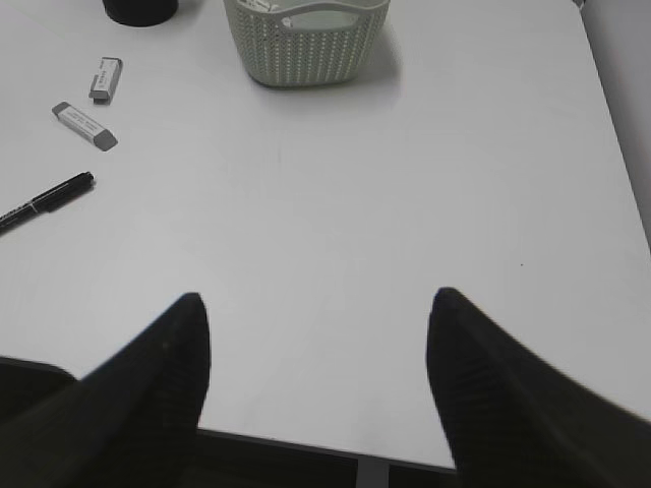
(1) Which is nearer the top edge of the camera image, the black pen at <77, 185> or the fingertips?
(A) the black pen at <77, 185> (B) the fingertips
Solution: (A)
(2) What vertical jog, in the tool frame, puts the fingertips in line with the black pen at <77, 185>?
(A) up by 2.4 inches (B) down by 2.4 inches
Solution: (B)
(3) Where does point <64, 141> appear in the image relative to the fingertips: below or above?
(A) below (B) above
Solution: (B)
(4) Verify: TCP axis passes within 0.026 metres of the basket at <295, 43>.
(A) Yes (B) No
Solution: (B)
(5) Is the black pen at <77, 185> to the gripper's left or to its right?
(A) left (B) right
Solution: (A)
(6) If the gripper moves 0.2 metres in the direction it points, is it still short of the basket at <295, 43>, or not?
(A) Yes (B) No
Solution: (A)
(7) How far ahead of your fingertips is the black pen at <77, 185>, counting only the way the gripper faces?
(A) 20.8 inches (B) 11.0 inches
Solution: (B)
